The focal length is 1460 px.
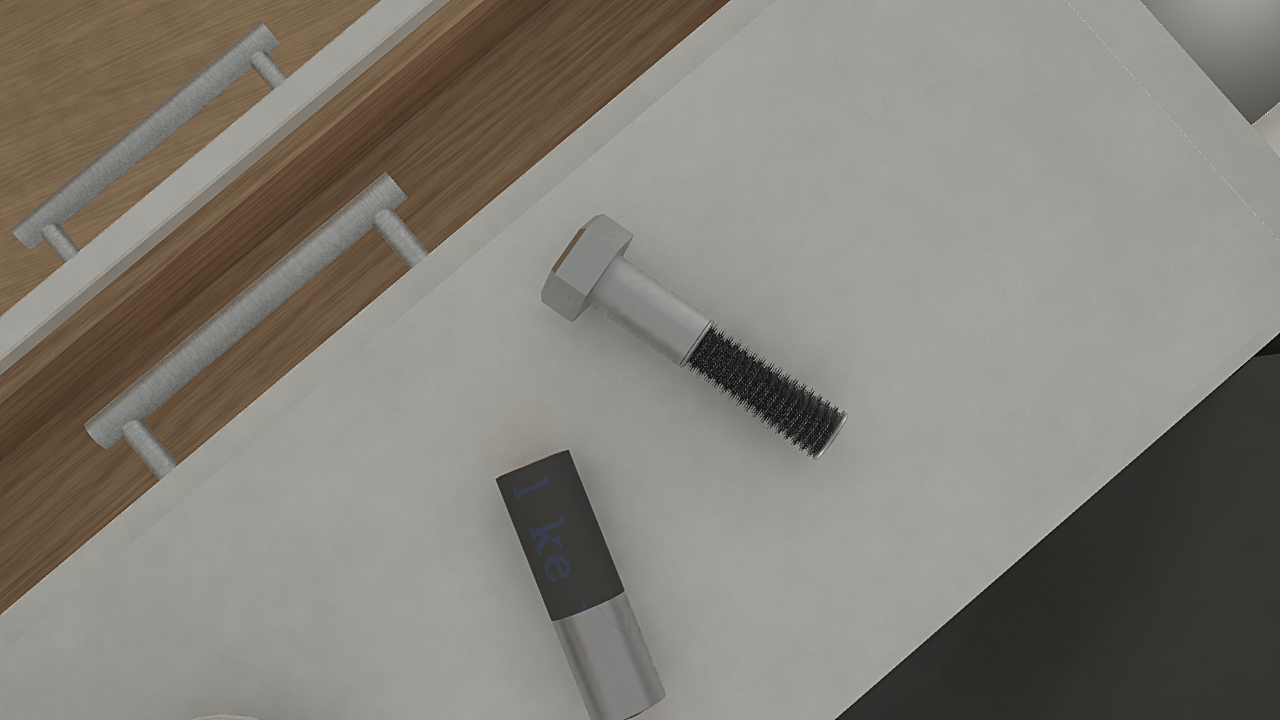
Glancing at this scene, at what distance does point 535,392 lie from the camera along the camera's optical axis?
0.401 metres

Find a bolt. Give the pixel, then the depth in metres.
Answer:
(681, 333), 0.381 metres

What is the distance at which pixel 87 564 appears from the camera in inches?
16.36

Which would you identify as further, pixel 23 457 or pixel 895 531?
pixel 23 457

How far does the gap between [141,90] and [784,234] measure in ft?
4.874

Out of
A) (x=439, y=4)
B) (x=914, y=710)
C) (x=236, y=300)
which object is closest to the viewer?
(x=236, y=300)

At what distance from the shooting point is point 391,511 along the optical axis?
1.309 feet

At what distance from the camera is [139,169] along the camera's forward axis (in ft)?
5.627

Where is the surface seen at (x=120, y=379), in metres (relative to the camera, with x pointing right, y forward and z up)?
(-0.206, 0.581, -0.008)

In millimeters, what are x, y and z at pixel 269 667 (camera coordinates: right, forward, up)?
(-100, 396, -83)

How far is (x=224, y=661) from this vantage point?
0.397 metres

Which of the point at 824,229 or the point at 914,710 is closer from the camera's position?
the point at 824,229

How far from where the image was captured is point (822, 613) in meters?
0.397

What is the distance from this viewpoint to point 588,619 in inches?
14.81

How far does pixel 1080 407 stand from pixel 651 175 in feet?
0.439

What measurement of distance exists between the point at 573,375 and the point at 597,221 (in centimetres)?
4.4

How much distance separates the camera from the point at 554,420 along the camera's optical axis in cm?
40.0

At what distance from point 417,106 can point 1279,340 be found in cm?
45.1
